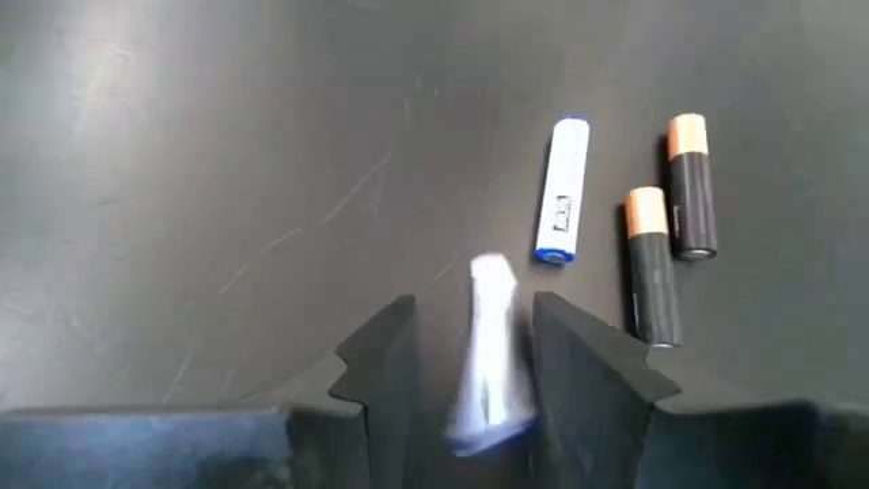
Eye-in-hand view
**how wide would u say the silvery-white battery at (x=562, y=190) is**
1.0 centimetres

